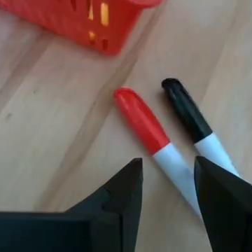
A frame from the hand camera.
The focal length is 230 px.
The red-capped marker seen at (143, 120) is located 1.0 inches from the end effector's fingertips.
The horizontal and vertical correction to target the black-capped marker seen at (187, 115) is 0.5 inches to the right and 0.7 inches up.
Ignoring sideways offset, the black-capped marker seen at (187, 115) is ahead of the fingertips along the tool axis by 0.9 inches.
